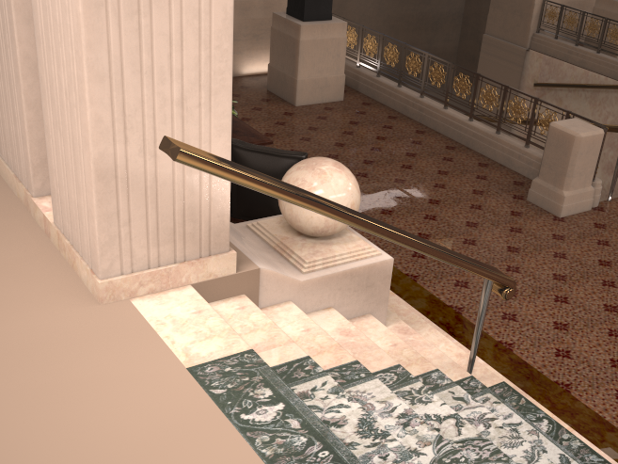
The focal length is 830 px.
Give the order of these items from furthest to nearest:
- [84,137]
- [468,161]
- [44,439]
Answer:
[468,161] → [84,137] → [44,439]

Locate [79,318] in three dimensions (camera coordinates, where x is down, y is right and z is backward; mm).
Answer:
(412, -1084, -3959)

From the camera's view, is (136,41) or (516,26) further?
(516,26)

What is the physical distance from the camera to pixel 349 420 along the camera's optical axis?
3.61 m

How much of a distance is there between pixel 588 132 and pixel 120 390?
5.49 m

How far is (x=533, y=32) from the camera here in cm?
1376

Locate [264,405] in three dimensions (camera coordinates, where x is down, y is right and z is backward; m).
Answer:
(0.73, -0.19, -3.45)

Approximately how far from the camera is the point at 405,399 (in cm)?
417

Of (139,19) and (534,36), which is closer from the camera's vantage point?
(139,19)

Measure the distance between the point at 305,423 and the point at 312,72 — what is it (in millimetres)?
7295

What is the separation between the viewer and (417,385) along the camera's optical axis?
4.29 metres

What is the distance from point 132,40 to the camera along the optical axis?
3656mm

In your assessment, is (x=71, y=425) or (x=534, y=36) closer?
(x=71, y=425)

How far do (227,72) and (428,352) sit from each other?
2166 mm

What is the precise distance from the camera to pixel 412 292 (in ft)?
20.8

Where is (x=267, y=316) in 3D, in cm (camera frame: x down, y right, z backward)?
(45, -22, -434)

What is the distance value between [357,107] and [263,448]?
7540 mm

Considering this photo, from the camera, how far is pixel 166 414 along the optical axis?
11.0 ft

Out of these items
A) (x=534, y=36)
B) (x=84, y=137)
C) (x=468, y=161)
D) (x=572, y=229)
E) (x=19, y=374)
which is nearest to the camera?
(x=19, y=374)

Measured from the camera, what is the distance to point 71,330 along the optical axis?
3864 mm

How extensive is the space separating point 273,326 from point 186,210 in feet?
2.40

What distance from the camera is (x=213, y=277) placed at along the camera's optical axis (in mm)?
4379

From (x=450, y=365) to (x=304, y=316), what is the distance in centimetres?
101
